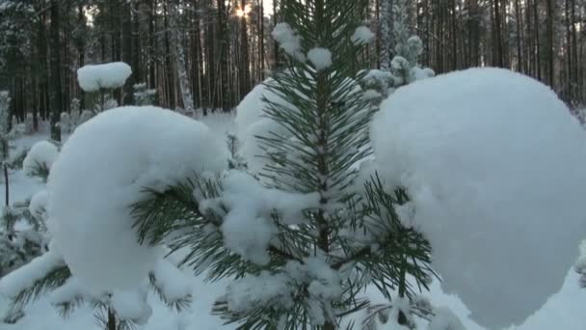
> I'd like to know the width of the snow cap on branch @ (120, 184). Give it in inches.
My estimate is 9.8 in.
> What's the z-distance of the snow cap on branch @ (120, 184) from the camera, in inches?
Around 31.1 in.
